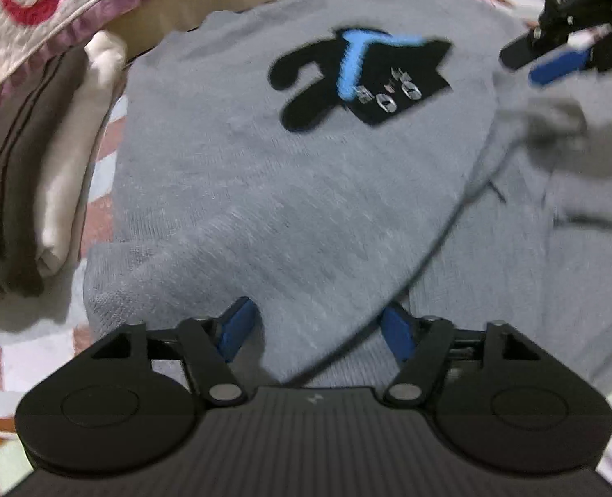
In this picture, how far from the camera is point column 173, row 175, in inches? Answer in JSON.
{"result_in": 9.4}

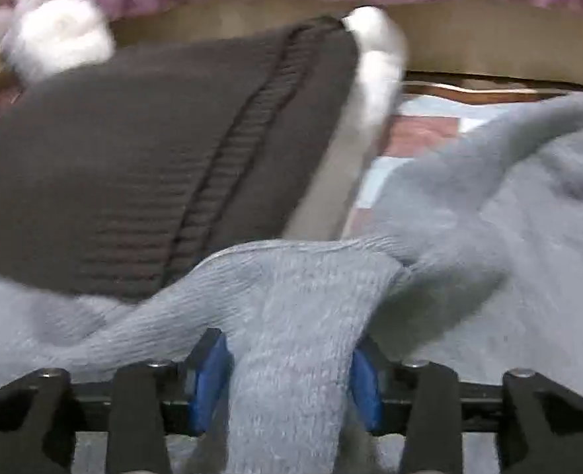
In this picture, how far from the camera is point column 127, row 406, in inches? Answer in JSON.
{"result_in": 3.2}

